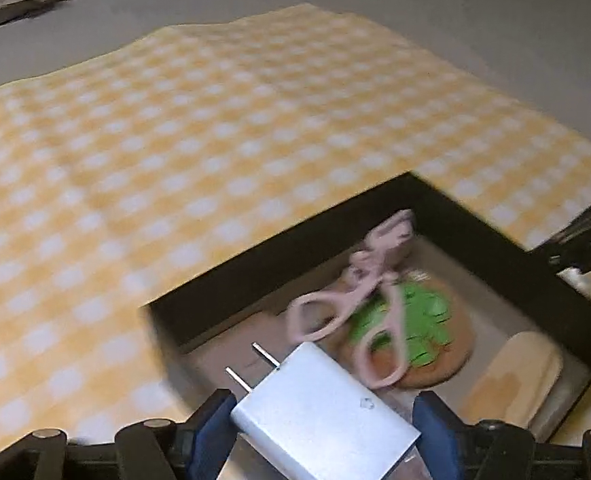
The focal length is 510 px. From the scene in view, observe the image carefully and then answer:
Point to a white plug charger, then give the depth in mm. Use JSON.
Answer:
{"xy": [327, 426], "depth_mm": 129}

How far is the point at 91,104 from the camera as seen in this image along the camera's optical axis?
50.5cm

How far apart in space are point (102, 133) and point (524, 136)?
0.446 m

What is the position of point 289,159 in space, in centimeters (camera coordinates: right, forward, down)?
(-0.5, 44.7, -7.2)

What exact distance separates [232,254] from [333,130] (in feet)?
0.631

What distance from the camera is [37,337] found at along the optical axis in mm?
296

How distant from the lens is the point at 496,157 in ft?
1.578

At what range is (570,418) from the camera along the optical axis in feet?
0.879

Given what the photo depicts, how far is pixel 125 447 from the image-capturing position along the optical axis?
9.0 cm

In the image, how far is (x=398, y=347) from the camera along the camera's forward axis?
0.286 meters

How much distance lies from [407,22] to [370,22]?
6.7cm

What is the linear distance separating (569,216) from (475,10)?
601mm

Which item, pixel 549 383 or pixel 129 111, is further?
pixel 129 111

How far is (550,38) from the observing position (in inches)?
31.26

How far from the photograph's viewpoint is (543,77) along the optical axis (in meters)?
0.650

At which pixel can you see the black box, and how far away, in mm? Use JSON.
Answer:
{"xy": [490, 236], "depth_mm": 299}

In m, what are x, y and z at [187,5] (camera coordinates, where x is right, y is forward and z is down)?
(-0.178, 0.751, -0.383)

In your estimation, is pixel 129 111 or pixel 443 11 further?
pixel 443 11

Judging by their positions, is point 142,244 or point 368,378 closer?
point 368,378
